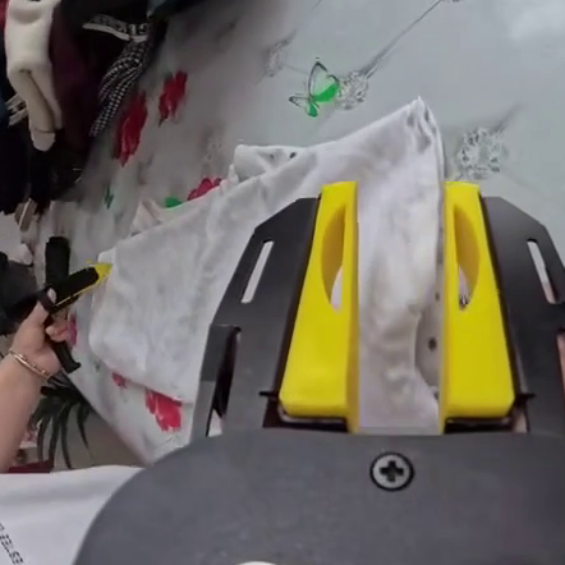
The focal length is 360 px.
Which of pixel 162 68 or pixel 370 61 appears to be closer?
pixel 370 61

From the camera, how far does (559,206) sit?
154mm

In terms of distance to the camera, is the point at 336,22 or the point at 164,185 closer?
the point at 336,22

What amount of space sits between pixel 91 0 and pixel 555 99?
476mm

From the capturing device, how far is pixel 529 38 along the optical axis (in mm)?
149

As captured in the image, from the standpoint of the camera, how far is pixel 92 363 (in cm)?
75.4

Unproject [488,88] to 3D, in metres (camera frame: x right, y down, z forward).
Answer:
(0.126, -0.118, 0.174)

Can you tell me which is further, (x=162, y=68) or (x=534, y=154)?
(x=162, y=68)

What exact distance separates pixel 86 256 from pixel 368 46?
74.4 cm

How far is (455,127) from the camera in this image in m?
0.193

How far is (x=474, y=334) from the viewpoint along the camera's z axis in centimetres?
6.7

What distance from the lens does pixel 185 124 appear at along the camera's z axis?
438mm

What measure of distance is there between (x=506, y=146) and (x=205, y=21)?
0.457m

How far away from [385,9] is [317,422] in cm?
29.6

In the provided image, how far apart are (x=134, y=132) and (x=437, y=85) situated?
20.92 inches

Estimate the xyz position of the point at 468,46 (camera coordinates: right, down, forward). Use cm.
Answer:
(11.9, -15.5, 17.9)

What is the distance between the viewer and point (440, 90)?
0.198 m

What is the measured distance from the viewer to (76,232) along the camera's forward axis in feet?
2.758

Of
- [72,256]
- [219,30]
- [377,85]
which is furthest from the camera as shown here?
[72,256]

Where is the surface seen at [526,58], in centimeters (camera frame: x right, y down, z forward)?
(14.5, -13.4, 15.3)

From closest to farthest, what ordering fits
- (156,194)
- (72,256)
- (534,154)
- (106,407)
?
(534,154) < (156,194) < (106,407) < (72,256)

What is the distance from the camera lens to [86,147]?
739 millimetres

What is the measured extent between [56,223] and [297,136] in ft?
3.364
